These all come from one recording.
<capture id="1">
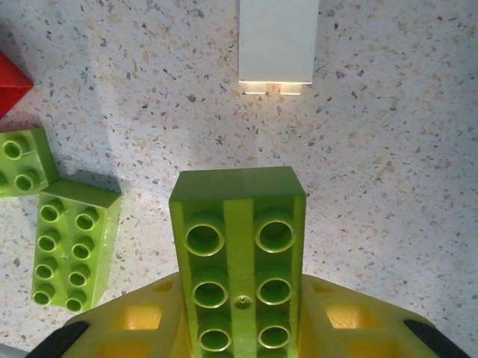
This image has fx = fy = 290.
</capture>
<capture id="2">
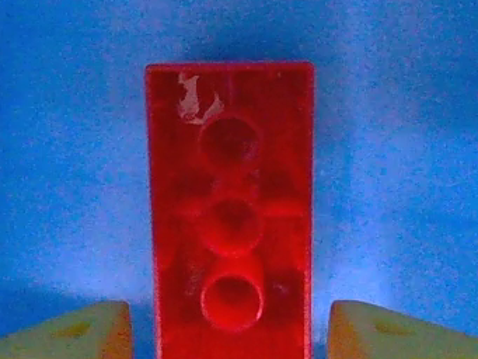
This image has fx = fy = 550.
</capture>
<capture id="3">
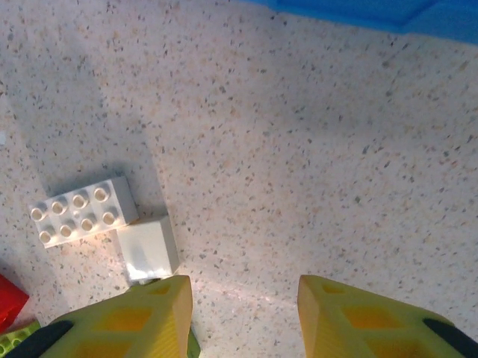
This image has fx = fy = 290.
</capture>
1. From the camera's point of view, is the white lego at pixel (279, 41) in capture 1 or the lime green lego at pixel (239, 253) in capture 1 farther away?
My answer is the white lego.
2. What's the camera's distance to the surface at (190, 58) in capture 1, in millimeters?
The surface at (190, 58) in capture 1 sits about 134 millimeters away.
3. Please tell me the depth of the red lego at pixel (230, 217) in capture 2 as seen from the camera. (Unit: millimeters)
Approximately 112 millimeters.
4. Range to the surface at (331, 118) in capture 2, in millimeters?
Close to 123 millimeters.
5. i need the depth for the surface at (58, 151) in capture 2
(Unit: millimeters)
It's about 129 millimeters away.
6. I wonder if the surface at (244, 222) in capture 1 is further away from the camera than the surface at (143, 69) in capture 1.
no
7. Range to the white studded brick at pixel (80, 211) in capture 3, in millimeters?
Around 190 millimeters.
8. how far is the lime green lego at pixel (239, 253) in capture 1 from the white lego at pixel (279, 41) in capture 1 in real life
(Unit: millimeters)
89 millimeters or so.
